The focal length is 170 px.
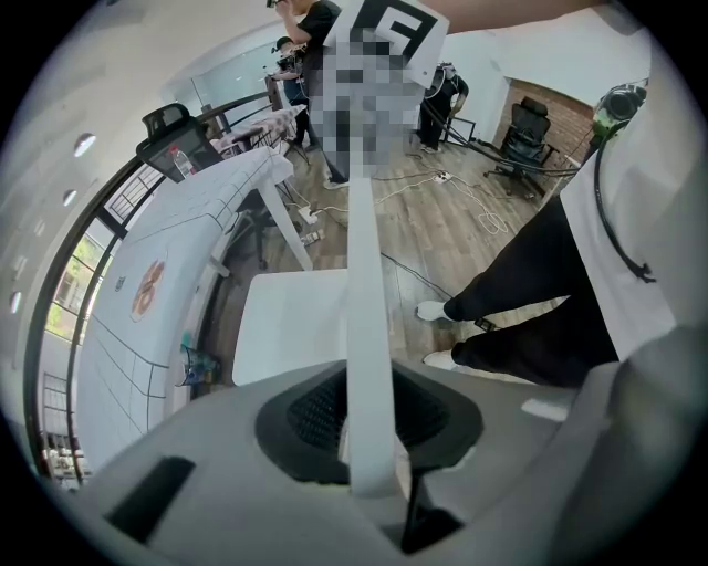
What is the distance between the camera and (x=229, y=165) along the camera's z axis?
41.6 cm

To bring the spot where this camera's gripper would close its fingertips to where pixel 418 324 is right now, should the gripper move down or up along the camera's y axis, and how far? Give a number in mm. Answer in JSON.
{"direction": "down", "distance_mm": 187}

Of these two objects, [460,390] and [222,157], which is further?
[222,157]

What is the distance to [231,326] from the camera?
93.6cm

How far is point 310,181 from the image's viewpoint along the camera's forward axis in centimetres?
164.3

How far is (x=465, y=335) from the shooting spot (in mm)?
823

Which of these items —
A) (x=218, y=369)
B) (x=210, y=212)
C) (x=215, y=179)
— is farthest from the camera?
(x=218, y=369)

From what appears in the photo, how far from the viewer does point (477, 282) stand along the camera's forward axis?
52.4 centimetres

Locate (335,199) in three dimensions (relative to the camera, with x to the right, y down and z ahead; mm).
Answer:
(-207, -758, 1450)

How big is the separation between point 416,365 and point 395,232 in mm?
1217

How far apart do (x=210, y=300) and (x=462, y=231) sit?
2042 mm

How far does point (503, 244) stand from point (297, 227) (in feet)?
5.553

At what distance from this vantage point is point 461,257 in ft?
3.520

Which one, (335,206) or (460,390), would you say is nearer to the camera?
(460,390)

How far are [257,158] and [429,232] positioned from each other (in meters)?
1.168

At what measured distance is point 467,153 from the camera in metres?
2.021

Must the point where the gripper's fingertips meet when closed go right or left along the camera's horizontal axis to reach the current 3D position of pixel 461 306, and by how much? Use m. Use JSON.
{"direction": "right", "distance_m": 0.435}

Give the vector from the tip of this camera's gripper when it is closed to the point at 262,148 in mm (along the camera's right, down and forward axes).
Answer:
(-341, -518, 337)

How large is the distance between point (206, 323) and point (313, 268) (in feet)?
2.970

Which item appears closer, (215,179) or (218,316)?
(215,179)

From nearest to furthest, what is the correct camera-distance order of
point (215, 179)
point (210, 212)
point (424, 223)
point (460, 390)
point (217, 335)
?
point (460, 390) < point (210, 212) < point (215, 179) < point (217, 335) < point (424, 223)

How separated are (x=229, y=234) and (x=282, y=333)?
48.07 inches

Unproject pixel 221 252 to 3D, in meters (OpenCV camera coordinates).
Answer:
(-1.064, -0.225, 1.087)

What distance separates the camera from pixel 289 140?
2066 millimetres

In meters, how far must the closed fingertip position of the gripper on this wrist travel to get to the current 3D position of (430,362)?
0.793

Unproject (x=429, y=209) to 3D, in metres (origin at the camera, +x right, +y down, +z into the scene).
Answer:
(0.621, -0.625, 1.323)

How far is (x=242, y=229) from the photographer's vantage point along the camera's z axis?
1235 mm
